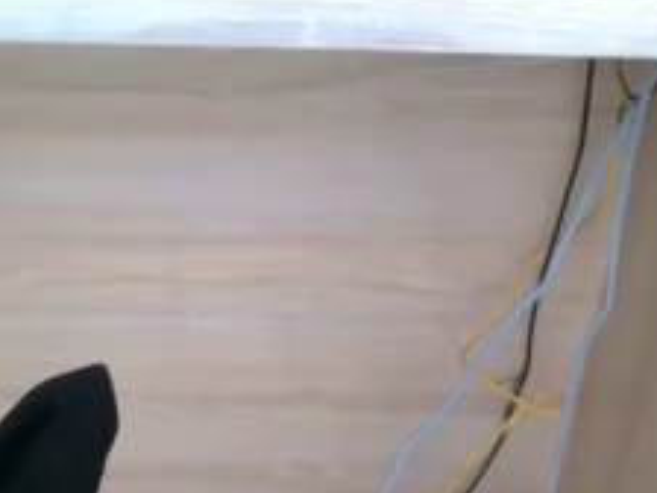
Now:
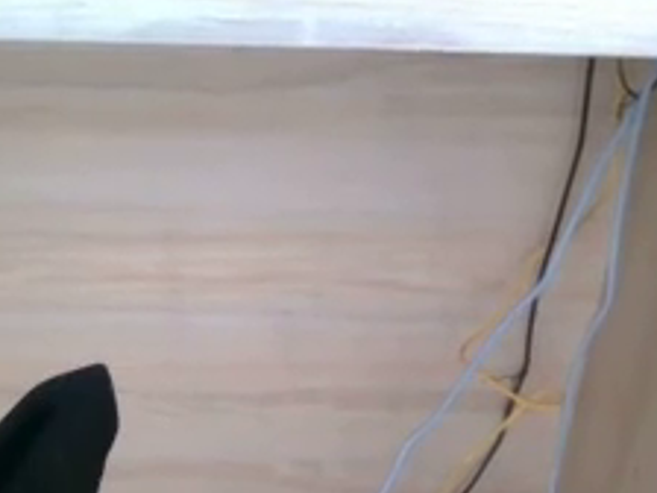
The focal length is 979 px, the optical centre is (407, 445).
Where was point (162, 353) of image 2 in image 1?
[163, 355]
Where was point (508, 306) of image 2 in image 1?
[510, 309]
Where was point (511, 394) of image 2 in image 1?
[512, 397]
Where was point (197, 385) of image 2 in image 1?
[199, 387]
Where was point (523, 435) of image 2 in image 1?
[524, 438]
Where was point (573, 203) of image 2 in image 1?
[573, 206]
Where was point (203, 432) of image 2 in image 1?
[204, 434]
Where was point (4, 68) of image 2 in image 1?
[6, 71]
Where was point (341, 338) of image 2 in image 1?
[342, 341]
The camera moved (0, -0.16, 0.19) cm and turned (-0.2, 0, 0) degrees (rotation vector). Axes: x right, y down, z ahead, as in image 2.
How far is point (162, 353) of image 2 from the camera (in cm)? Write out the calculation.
In image 1: (163, 355)
Lens distortion: small
Corrected for the turn = (163, 355) rotated by (0.2, 0, 0) degrees = (163, 352)
Parallax in x = 163 - 162 = 1 px, too small to triangulate
Estimated depth ≈ 95.1 cm
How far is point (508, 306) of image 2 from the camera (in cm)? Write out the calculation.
In image 1: (510, 309)
Lens distortion: small
Corrected for the turn = (510, 309) rotated by (0.2, 0, 0) degrees = (510, 306)
Parallax in x = 510 - 508 = 2 px, too small to triangulate
Estimated depth ≈ 91.5 cm
